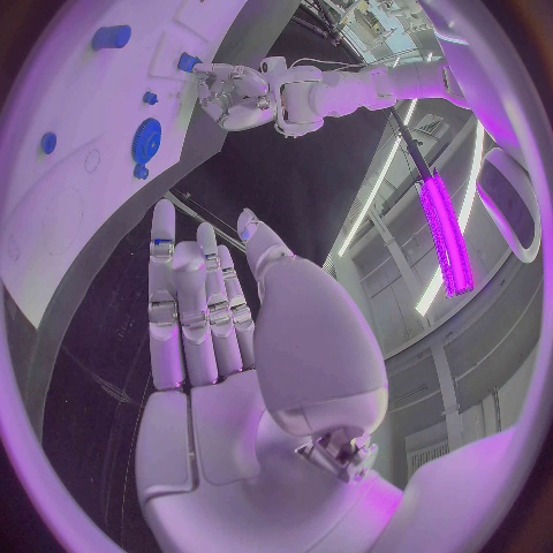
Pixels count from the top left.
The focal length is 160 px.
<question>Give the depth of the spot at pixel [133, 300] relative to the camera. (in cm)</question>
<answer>55.2</answer>
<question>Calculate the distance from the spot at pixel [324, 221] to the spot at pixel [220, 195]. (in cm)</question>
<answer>72.7</answer>
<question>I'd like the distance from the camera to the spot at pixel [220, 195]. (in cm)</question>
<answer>95.2</answer>
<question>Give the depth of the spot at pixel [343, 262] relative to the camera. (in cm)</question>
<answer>244.2</answer>
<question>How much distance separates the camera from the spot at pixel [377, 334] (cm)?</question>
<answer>199.8</answer>
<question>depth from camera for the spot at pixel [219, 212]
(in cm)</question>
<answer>99.8</answer>
